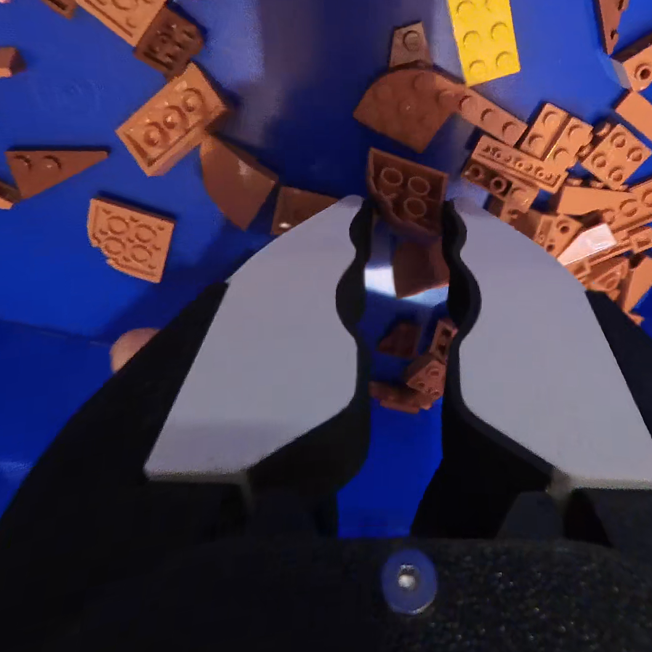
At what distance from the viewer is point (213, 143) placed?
0.146m

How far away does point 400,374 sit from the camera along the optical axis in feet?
0.679

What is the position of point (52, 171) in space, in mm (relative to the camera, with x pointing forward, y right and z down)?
(156, -78, -48)

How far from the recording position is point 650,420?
0.068 meters

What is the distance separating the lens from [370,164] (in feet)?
0.431

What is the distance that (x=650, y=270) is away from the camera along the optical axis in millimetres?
161

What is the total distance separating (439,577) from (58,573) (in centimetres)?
4.1

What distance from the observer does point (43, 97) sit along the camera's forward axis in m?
0.146

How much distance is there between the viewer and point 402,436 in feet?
0.679

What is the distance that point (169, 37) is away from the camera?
128mm

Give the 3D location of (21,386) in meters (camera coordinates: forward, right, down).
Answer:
(0.187, -0.095, 0.016)

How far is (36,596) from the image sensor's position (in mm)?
63

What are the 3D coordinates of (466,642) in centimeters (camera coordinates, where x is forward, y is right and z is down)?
(5.0, 1.4, 2.8)
